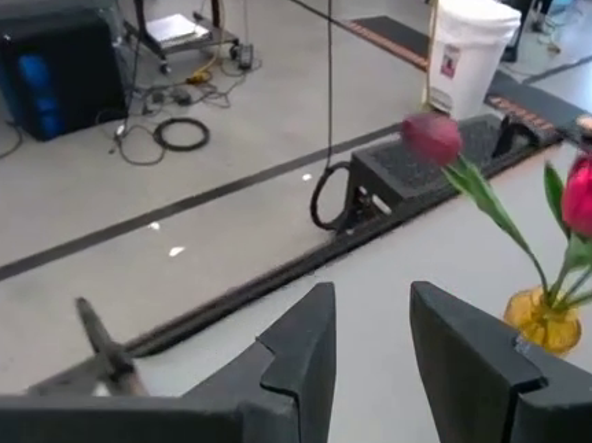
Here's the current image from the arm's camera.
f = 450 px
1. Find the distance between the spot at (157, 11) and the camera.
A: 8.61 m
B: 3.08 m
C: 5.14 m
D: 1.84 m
B
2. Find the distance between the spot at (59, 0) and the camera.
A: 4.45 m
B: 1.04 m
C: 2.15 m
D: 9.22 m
C
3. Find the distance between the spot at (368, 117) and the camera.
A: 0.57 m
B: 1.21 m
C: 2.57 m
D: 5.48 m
C
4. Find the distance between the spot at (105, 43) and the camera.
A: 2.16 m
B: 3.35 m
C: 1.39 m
A
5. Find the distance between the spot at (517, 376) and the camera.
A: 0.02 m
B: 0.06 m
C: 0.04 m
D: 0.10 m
B
